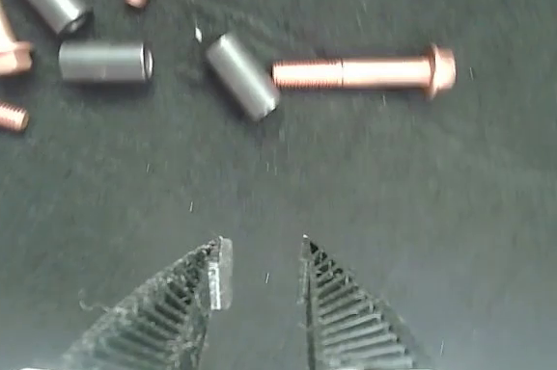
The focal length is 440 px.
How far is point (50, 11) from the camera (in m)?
0.174
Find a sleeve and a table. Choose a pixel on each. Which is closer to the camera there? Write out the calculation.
Sleeve: pixel (240, 75), depth ~ 18.5 cm
Table: pixel (423, 200), depth ~ 21.3 cm
Depths: 18.5 < 21.3
Closer to the camera: sleeve
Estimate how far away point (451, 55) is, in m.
0.191
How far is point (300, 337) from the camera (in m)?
0.233
